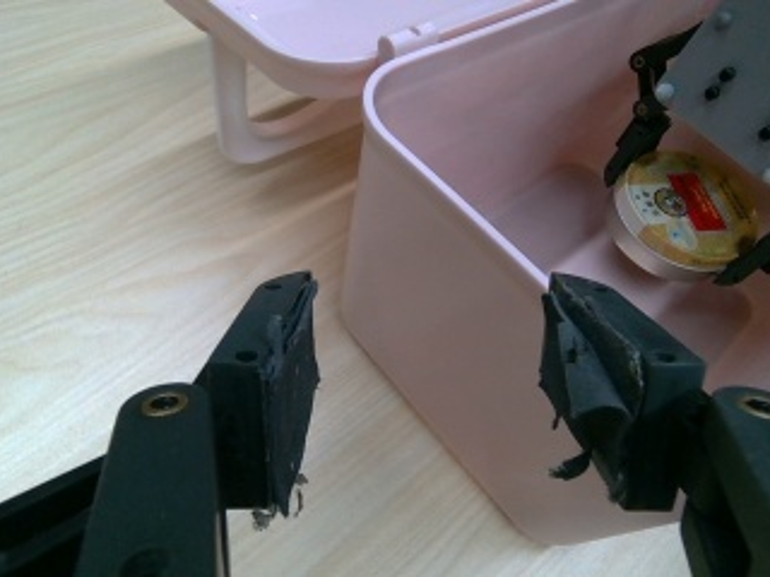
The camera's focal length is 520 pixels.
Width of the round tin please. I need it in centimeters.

6.5 centimetres

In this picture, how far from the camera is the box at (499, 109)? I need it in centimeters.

23.0 centimetres

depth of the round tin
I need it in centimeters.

25.3 centimetres

